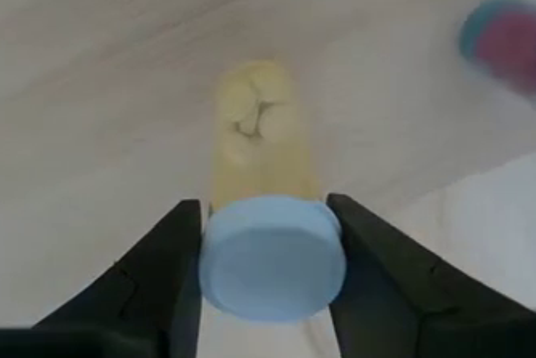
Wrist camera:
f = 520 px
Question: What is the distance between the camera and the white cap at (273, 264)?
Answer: about 8.5 centimetres

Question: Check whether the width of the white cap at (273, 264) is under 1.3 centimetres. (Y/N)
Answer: N

